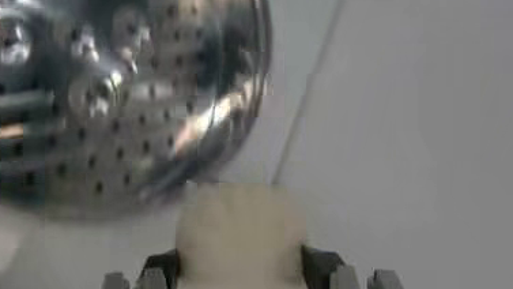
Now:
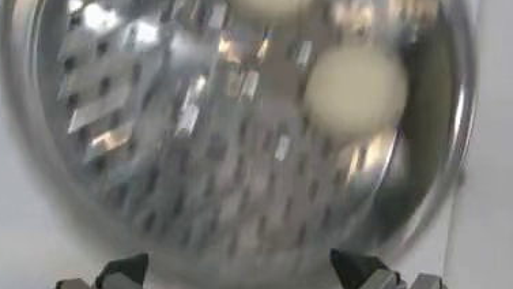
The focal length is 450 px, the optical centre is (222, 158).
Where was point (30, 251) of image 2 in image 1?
out of view
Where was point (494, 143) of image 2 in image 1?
[307, 146]
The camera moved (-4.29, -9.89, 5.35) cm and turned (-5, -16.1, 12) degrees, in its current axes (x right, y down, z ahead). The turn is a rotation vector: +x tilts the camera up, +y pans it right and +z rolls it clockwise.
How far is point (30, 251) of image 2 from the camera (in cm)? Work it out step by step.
Match in image 1: out of view, so can't triangulate
Depth ≈ 41.6 cm
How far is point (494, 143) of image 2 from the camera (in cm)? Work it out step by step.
Match in image 1: (307, 146)
Lens distortion: small
Corrected for the turn = (307, 146) rotated by (5, 16.1, -12) degrees = (440, 70)
Shift in y = 70 − 143 = -73 px
Pixels from centre = 70 − 158 = -88 px
Depth = (focal length × move down − pixels from centre × move ahead) ÷ shift = (450 × (-9.89) − (-88) × 5.35) ÷ (-73) = (-4450.5 − (-470.8)) ÷ (-73) = -3979.7 ÷ (-73) = 54.5 cm
